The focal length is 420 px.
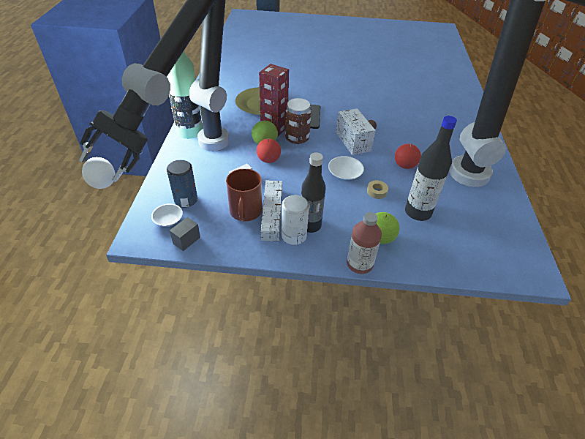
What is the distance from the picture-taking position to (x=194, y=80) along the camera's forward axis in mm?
1288

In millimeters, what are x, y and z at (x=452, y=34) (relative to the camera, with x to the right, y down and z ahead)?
(769, -888, 2041)

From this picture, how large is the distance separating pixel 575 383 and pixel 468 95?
1.306m

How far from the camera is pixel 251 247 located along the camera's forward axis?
108.9cm

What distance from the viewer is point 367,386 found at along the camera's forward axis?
5.839ft

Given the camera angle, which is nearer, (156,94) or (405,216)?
(156,94)

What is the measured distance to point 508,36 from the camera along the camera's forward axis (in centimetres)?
98.2

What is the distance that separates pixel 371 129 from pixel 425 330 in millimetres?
1089

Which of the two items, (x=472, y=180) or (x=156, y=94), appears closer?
(x=156, y=94)

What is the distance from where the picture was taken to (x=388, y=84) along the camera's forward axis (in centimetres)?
169.1

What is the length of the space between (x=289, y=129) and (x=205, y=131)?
0.874 feet

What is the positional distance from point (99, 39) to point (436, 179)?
1.785 metres

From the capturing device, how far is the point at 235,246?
3.578 ft

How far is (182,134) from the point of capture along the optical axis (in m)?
1.395

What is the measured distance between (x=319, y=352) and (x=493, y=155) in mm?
1121

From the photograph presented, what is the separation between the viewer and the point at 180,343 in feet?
6.200

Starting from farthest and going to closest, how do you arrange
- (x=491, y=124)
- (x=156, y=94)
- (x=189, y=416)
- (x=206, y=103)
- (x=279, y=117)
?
(x=189, y=416) > (x=279, y=117) > (x=206, y=103) > (x=491, y=124) > (x=156, y=94)

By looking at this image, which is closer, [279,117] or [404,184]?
[404,184]

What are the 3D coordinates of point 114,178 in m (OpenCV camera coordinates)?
(-0.445, -0.103, 1.061)

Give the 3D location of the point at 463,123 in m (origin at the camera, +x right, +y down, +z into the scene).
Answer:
(0.609, -0.343, 1.514)

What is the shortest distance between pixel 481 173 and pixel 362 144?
1.202ft

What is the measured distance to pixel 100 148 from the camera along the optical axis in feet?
8.279

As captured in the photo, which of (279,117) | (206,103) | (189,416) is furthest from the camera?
(189,416)
